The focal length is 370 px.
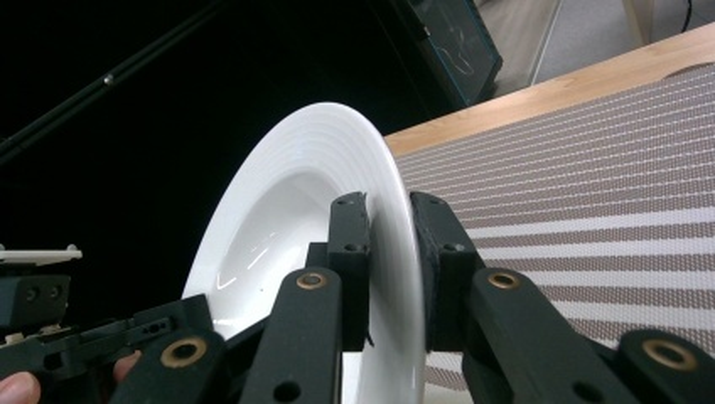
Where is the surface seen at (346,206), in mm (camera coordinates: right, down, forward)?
(-3, 1, 96)

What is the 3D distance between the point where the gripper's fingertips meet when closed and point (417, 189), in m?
0.314

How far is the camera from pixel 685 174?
0.769 feet

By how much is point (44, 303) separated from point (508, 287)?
286 millimetres

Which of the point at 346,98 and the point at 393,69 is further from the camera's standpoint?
the point at 346,98

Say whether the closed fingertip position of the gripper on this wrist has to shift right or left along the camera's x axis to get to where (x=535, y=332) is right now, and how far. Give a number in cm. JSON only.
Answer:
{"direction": "right", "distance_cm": 1.9}

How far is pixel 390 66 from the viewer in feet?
4.644

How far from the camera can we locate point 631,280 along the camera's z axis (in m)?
0.210

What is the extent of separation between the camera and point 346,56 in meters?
1.420

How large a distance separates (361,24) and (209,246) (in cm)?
130.7

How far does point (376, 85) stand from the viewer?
4.812ft

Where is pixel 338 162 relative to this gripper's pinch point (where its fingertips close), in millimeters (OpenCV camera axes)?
(-16, -22, 32)

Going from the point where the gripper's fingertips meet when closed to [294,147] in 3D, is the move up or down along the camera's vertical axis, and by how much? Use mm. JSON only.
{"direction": "up", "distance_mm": 34}

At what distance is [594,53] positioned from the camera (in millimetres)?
1598

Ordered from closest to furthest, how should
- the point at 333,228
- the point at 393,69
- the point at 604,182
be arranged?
the point at 333,228 → the point at 604,182 → the point at 393,69

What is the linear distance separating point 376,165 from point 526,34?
2.496 m

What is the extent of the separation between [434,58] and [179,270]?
121.3 cm

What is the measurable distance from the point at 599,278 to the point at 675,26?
1688 millimetres

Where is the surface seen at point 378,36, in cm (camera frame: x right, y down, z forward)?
(8.1, -61.4, 135.5)

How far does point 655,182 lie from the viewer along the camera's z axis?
0.797 feet

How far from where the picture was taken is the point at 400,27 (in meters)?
1.338

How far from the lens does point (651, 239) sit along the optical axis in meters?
0.218

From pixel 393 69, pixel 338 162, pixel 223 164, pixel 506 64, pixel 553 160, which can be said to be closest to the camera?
pixel 338 162

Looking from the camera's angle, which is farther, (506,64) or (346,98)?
(506,64)

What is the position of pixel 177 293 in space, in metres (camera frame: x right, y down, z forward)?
(-0.580, 0.299, 1.183)

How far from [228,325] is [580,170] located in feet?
0.926
